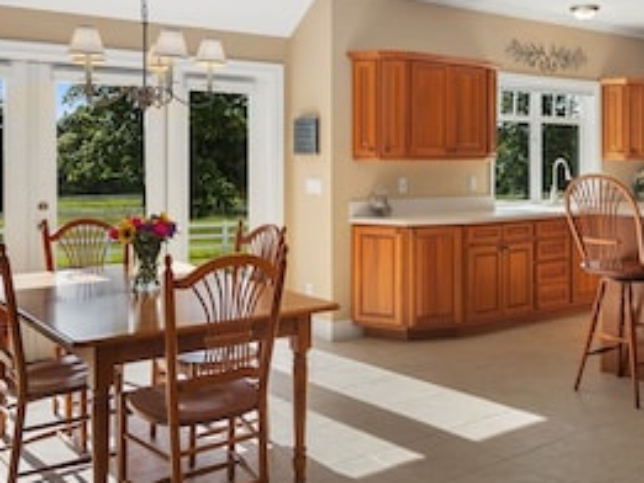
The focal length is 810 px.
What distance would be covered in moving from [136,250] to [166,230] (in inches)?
6.0

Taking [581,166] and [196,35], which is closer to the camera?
[196,35]

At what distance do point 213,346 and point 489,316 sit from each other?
3.61 metres

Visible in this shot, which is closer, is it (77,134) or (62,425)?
(62,425)

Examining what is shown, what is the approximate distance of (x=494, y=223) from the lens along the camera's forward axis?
614 centimetres

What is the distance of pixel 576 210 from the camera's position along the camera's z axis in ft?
15.3

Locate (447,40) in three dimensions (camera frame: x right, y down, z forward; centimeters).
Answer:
(104, -165, 651)

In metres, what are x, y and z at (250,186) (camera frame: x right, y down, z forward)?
(-0.54, -0.44, 6.39)

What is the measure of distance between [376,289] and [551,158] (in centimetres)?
283

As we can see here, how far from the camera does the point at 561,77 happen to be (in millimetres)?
7362

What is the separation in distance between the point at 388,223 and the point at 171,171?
1601mm

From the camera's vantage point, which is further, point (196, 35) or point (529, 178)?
point (529, 178)

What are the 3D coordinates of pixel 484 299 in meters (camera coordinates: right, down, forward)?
(1.26, 0.44, 6.12)

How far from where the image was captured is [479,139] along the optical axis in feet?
21.1

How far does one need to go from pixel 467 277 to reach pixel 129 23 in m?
3.00

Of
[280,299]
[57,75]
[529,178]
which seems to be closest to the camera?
[280,299]

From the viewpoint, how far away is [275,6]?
5.97 metres

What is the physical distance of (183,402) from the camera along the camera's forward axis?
3.09 meters

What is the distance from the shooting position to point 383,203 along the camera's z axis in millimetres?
6190

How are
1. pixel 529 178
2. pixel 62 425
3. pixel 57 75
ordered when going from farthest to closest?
1. pixel 529 178
2. pixel 57 75
3. pixel 62 425

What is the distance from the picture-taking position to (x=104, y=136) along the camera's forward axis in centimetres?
568

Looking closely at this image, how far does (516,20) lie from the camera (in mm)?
6960

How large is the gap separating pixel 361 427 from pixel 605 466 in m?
1.22
